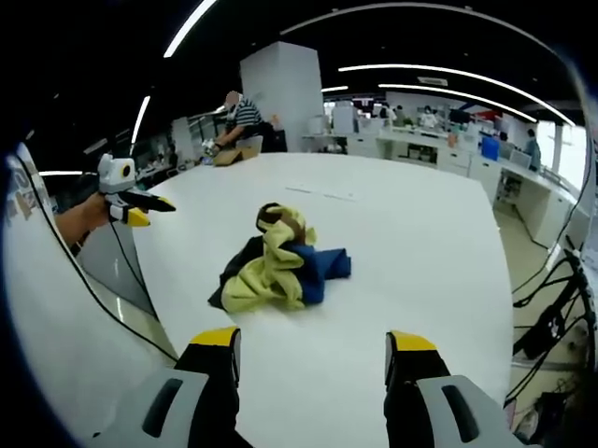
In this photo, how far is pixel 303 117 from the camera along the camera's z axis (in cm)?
265.3

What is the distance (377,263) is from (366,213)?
7.65 inches

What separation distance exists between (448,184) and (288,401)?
88.2cm

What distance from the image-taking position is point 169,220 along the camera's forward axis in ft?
2.070

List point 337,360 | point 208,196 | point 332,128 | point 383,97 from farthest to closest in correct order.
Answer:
point 383,97
point 332,128
point 208,196
point 337,360

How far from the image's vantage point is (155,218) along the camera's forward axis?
67.9 centimetres

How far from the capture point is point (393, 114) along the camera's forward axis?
11.402 ft

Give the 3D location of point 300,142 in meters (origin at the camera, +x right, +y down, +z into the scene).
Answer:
(-0.124, -1.444, 2.730)

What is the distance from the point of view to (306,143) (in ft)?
9.167

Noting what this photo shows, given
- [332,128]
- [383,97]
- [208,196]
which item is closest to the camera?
[208,196]

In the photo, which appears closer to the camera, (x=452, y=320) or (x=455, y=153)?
(x=452, y=320)

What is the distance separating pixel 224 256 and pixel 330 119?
272.4 cm

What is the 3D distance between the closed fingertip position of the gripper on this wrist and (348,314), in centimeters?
15.7

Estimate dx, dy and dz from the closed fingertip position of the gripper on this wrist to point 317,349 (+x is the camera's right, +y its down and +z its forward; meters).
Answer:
(0.000, 0.088, 0.099)

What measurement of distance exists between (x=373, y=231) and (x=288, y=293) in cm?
25.8

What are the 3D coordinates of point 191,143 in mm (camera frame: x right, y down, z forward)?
(-3256, -2633, 4312)

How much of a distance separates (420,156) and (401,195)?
4.377m

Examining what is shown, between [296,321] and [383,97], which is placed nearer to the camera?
[296,321]

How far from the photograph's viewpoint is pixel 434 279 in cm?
29.3

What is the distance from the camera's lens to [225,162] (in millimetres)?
1331

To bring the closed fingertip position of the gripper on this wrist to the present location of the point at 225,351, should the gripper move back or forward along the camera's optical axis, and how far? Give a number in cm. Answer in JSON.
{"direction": "back", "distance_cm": 5.2}

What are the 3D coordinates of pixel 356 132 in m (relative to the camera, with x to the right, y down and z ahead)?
(0.622, -1.383, 2.259)

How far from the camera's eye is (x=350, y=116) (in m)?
2.113

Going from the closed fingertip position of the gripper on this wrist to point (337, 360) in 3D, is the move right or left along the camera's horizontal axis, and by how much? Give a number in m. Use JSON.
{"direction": "right", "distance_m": 0.025}

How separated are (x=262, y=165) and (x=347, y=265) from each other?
99.7cm

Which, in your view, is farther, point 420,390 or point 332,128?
point 332,128

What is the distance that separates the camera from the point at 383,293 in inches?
11.37
